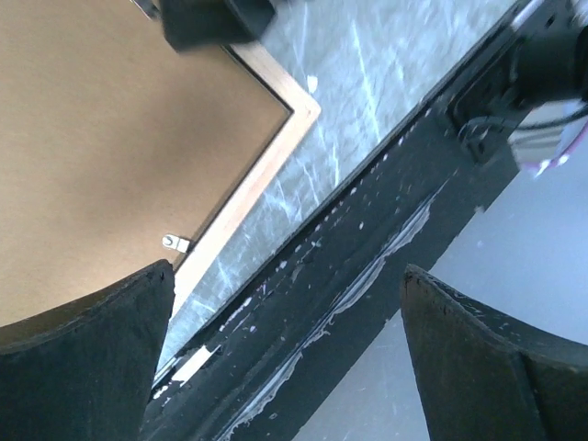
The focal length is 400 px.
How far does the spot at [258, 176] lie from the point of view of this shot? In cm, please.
27.4 cm
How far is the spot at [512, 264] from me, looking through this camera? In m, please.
0.419 m
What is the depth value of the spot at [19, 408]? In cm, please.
6.8 cm
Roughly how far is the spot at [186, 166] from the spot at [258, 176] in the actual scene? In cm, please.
4.9 cm
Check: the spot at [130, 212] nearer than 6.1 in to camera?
nope
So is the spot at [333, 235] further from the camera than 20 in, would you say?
nope
